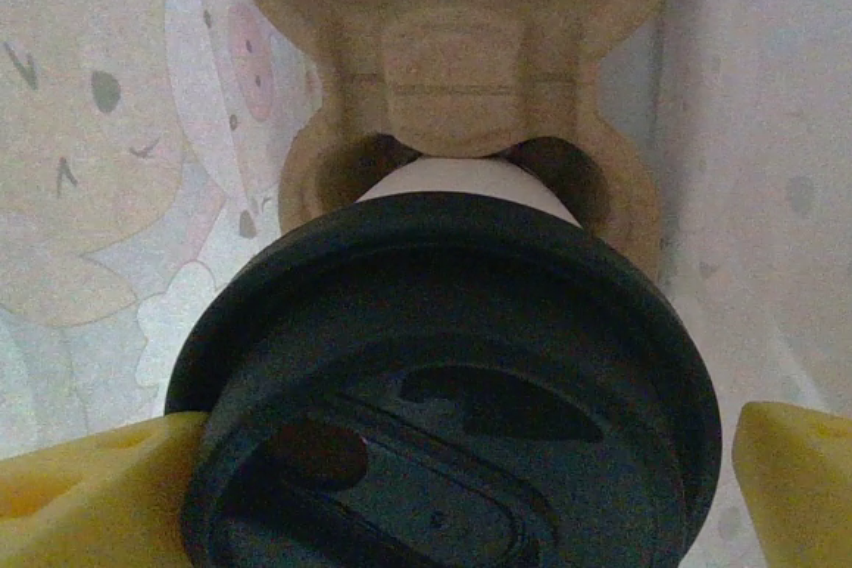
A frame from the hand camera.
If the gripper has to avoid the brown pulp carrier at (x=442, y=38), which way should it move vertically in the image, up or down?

down

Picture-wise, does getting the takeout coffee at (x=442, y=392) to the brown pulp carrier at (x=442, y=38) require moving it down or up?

up

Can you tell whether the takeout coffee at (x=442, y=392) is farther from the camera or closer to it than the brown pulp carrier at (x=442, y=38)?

closer

